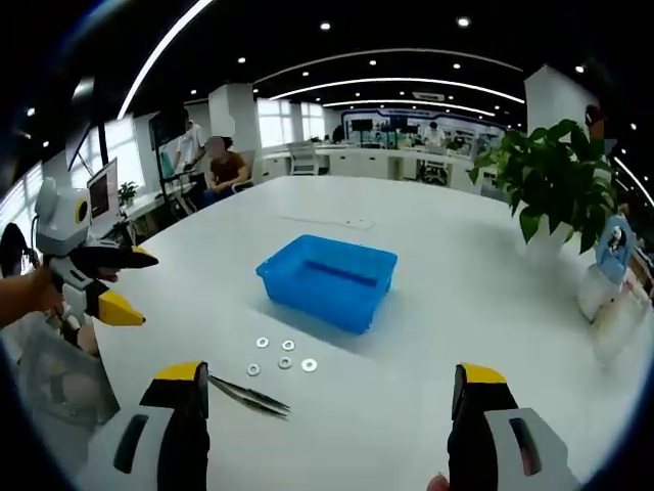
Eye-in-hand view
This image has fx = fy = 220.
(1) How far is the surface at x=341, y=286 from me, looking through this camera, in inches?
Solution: around 12.8 in
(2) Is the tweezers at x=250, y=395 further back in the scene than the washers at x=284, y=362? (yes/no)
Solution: no
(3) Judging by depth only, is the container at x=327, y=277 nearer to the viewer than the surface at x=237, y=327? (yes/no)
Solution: no
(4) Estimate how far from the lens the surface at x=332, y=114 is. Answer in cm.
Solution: around 496.1 cm
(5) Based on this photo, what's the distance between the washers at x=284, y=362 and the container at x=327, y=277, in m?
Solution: around 0.158 m
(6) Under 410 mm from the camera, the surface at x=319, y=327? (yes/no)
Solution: yes
